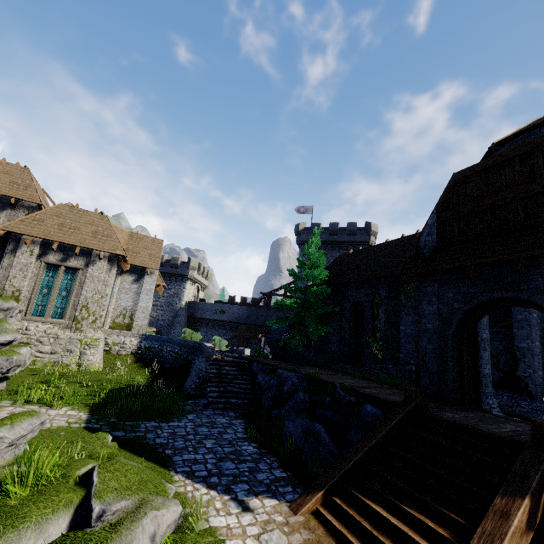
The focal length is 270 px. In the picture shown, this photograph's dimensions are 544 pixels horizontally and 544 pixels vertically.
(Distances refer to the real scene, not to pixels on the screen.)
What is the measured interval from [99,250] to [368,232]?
3201cm

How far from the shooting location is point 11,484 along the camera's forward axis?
4.93 m

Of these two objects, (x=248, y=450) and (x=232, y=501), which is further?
(x=248, y=450)

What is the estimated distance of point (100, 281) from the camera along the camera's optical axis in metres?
18.8

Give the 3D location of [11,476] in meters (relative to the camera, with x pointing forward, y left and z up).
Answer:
(5.03, 4.82, -3.78)

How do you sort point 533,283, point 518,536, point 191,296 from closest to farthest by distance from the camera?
1. point 518,536
2. point 533,283
3. point 191,296

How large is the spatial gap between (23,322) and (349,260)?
2228 centimetres

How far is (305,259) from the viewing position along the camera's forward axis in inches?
1585

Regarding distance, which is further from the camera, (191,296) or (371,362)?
(191,296)

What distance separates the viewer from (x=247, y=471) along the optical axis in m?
7.39

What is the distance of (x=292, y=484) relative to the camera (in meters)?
7.00

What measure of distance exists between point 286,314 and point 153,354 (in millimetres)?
24118

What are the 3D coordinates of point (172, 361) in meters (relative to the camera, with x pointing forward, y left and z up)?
(18.55, 6.81, -6.11)

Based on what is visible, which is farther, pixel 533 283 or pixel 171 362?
pixel 171 362

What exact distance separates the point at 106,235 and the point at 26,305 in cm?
646

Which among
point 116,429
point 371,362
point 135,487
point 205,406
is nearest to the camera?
point 135,487

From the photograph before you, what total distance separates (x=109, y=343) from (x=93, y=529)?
17.1m

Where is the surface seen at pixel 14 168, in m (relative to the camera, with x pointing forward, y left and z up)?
(20.97, 19.82, 7.96)

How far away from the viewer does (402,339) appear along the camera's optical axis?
48.8ft

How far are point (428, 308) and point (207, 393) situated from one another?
11088 millimetres

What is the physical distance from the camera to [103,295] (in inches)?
744

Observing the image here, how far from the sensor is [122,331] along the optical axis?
20.3 m

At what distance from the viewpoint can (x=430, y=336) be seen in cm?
1072
